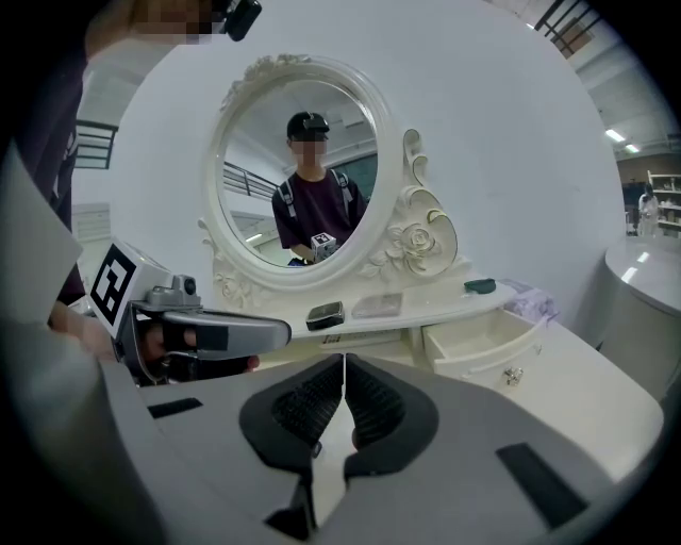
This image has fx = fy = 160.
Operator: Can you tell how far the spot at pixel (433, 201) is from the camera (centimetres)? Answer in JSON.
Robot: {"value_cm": 28.5}
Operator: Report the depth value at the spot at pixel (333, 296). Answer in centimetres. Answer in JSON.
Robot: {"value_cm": 37.1}
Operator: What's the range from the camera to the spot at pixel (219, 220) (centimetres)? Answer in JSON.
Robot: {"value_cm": 38.1}
